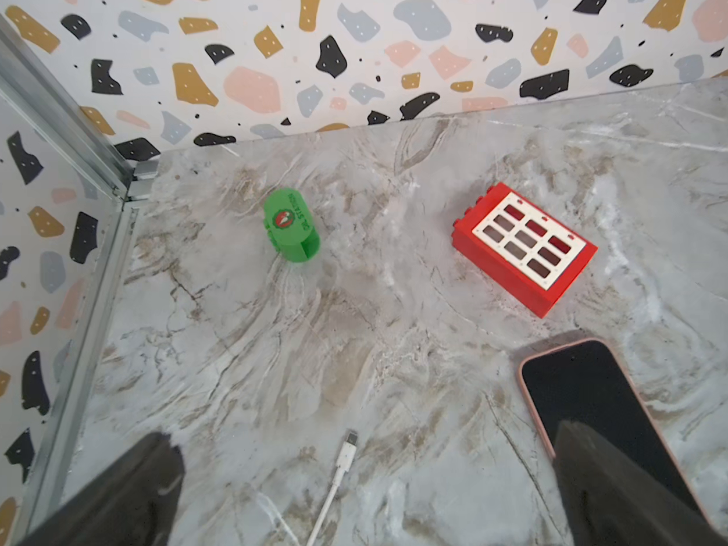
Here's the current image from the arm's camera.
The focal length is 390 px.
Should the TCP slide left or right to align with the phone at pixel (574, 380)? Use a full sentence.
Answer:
Compared with the jaws, the phone at pixel (574, 380) is off to the right.
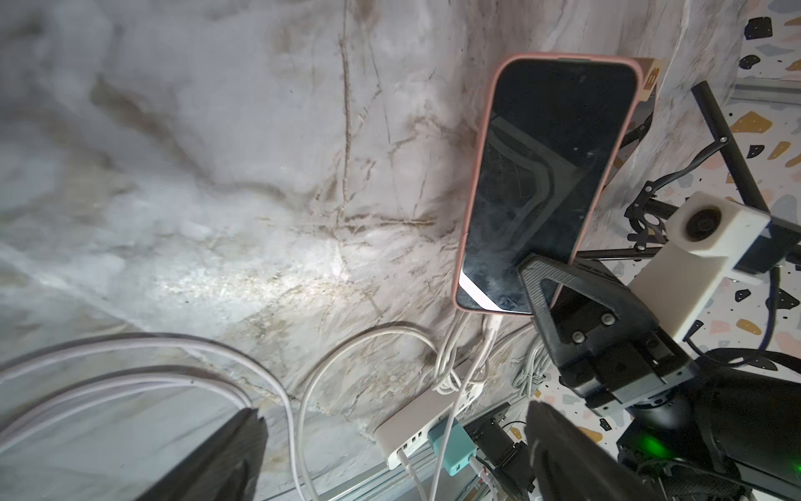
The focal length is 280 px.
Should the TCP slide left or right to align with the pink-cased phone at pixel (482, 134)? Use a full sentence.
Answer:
Compared with the jaws, the pink-cased phone at pixel (482, 134) is off to the right.
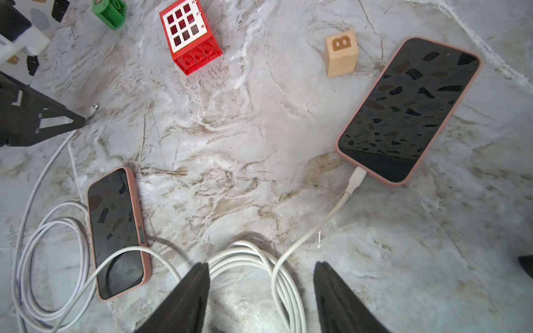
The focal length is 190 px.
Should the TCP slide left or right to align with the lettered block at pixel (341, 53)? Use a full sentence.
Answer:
Compared with the jaws, the lettered block at pixel (341, 53) is off to the right.
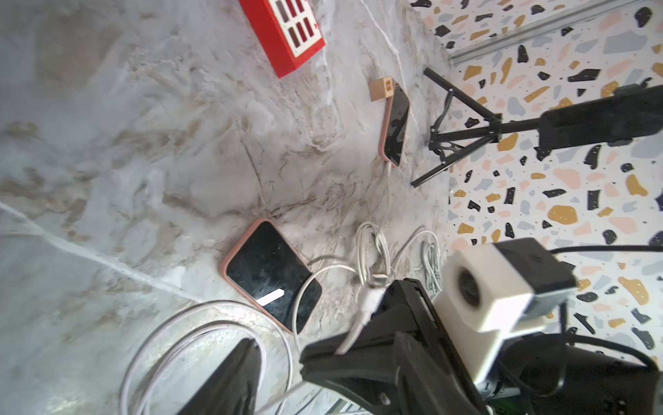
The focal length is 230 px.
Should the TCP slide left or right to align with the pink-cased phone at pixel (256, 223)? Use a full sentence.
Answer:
Compared with the jaws, the pink-cased phone at pixel (256, 223) is off to the left.
